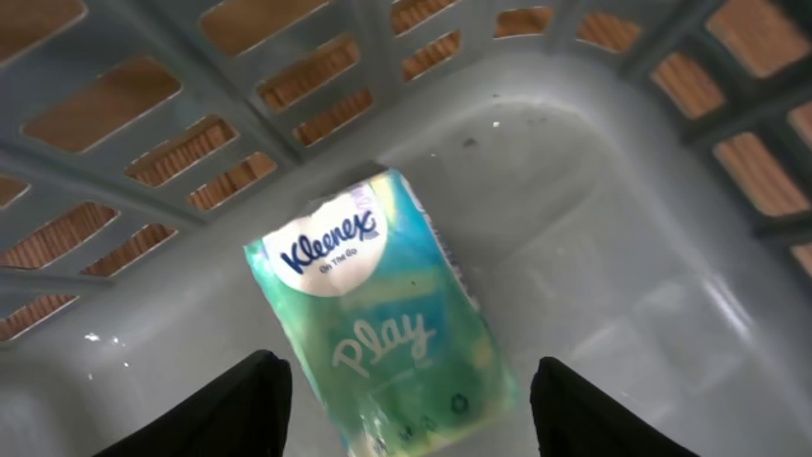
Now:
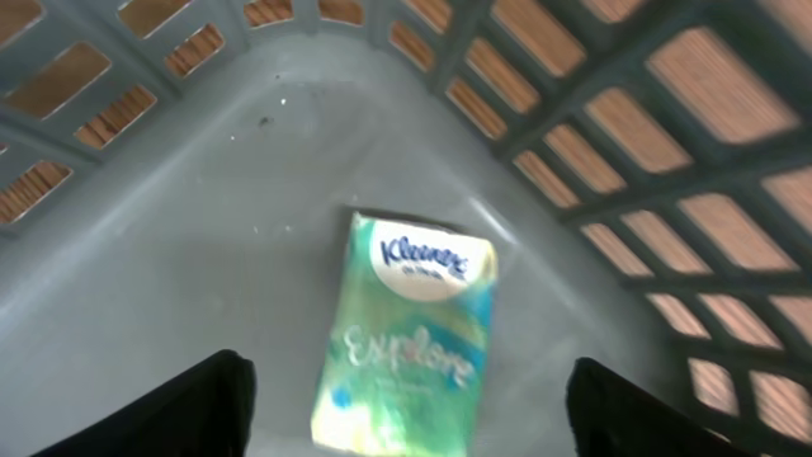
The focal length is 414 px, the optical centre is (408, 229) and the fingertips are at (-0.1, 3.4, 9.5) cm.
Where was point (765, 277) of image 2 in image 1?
out of view
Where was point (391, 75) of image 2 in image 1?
[635, 114]
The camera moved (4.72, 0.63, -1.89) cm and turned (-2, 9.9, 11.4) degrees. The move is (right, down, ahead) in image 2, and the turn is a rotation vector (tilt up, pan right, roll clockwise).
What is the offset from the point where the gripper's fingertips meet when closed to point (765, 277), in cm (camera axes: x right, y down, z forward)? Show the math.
Match in image 1: out of view, so can't triangulate
Depth by eye ≈ 10.2 cm
Right of the camera = (x - centre x) × depth / focal length = (765 - 408) × 10.2 / 414 = 8.8 cm
Down from the camera = (y - centre y) × depth / focal length = (277 - 229) × 10.2 / 414 = 1.2 cm
From the fingertips = (right, down, depth) - fingertips = (8.8, 1.2, 10.2) - (-0.1, 3.4, 9.5) = (8.9, -2.2, 0.7) cm
Between the fingers? no
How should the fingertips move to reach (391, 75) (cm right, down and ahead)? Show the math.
Match in image 1: (635, 114)
Lens distortion: small
With the camera's turn undone = (635, 114) rotated by (2, -9.9, -11.4) degrees = (525, 73)
Parallax in x = 525 - 391 = 134 px
Pixels from centre = 525 - 408 = 117 px
Depth = (focal length × move right - pixels from centre × move ahead) / parallax = (414 × 4.72 - 117 × (-1.89)) / 134 = (1954.08 - (-221.13)) / 134 = 2175.21 / 134 = 16.2 cm
Right of the camera = (x - centre x) × depth / focal length = (391 - 408) × 16.2 / 414 = -0.7 cm
Down from the camera = (y - centre y) × depth / focal length = (75 - 229) × 16.2 / 414 = -6.0 cm
From the fingertips = (right, down, depth) - fingertips = (-0.7, -6.0, 16.2) - (-0.1, 3.4, 9.5) = (-0.6, -9.4, 6.7) cm
Between the fingers? no
